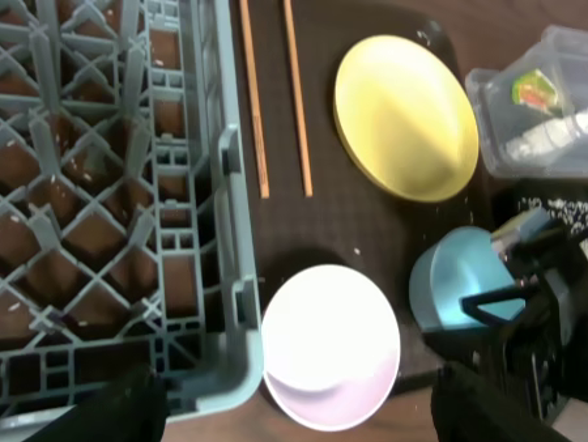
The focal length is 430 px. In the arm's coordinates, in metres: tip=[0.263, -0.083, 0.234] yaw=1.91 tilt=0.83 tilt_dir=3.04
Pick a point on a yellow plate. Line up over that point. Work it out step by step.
Yellow plate: pixel (401, 105)
Spot straight below the gripper: (150, 363)
Offset right in the image ≈ 0.232 m
Offset up in the image ≈ 0.266 m
Image right, in the arm's axes = (cos(yaw), sin(yaw)) = (cos(1.91), sin(1.91)) = (-0.333, 0.943)
Image up, in the arm's axes = (-sin(yaw), cos(yaw)) = (-0.943, -0.333)
Move = offset right × image right + offset up × image up = 0.232 × (-0.333, 0.943) + 0.266 × (-0.943, -0.333) = (-0.328, 0.130) m
Goal = tip + move = (0.263, -0.083) + (-0.328, 0.130) = (-0.065, 0.047) m
Length of the move = √((-0.328)² + 0.130²) = 0.353 m
Lined up before moving (within 0.02 m)? 0.353 ≥ 0.02, so no
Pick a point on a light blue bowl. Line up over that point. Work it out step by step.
Light blue bowl: pixel (460, 270)
Spot straight below the gripper: (150, 363)
Offset right in the image ≈ 0.245 m
Offset up in the image ≈ 0.079 m
Image right, in the arm's axes = (cos(yaw), sin(yaw)) = (cos(1.91), sin(1.91)) = (-0.333, 0.943)
Image up, in the arm's axes = (-sin(yaw), cos(yaw)) = (-0.943, -0.333)
Move = offset right × image right + offset up × image up = 0.245 × (-0.333, 0.943) + 0.079 × (-0.943, -0.333) = (-0.156, 0.205) m
Goal = tip + move = (0.263, -0.083) + (-0.156, 0.205) = (0.107, 0.122) m
Length of the move = √((-0.156)² + 0.205²) = 0.258 m
Lined up before moving (within 0.02 m)? 0.258 ≥ 0.02, so no
